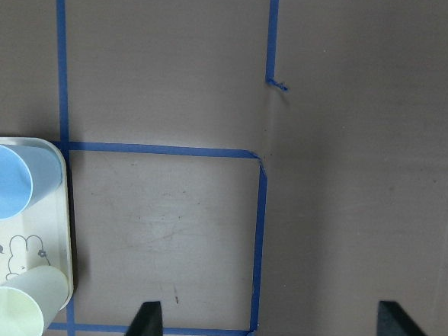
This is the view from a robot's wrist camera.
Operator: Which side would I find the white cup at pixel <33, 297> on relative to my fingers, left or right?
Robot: left
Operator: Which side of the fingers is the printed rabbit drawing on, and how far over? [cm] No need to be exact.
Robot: left by 29 cm
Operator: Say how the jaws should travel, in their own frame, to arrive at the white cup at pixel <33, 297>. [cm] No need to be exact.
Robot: left by 24 cm; down by 9 cm; forward by 20 cm
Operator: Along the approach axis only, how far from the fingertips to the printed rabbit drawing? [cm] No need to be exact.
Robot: about 28 cm
